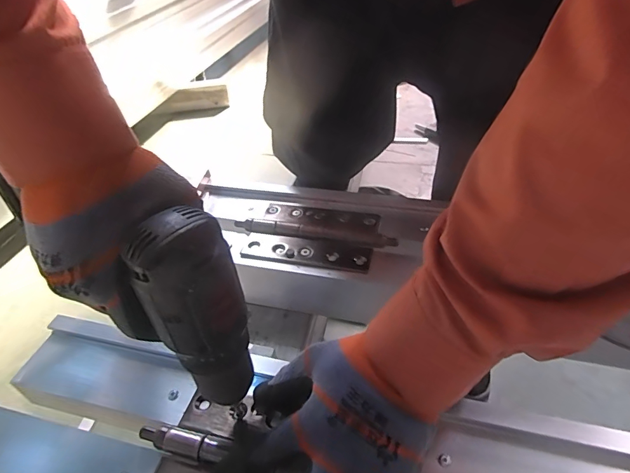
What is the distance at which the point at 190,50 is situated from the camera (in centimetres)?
236.1

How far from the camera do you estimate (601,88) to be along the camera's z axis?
13.9cm

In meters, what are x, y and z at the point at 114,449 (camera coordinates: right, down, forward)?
(-0.157, 0.167, 0.320)

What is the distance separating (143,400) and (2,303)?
1.20 metres

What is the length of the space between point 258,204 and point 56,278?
0.32m

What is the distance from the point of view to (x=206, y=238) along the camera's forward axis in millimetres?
215

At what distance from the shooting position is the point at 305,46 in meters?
0.49

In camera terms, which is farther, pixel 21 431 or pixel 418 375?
pixel 21 431

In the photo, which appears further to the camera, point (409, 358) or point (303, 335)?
point (303, 335)

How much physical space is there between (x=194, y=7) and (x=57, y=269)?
258.0 centimetres

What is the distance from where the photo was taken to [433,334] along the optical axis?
24.6cm

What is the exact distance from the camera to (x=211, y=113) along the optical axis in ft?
7.01

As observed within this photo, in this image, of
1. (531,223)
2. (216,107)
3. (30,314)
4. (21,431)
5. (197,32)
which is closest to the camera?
(531,223)

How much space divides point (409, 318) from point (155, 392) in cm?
24.1

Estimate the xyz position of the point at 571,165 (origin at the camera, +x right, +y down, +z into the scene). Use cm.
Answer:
(9.7, -2.7, 15.5)

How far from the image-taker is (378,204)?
0.51 meters

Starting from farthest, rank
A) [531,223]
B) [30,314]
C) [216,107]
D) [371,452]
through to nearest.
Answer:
[216,107]
[30,314]
[371,452]
[531,223]

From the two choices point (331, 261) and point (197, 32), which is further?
point (197, 32)

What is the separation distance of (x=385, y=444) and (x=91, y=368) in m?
0.28

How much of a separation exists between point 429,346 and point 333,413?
7.5cm

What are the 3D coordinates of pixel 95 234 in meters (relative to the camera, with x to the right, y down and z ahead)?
(-0.120, -0.001, 0.224)

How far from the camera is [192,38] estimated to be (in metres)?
2.37

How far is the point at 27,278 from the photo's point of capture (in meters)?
1.30
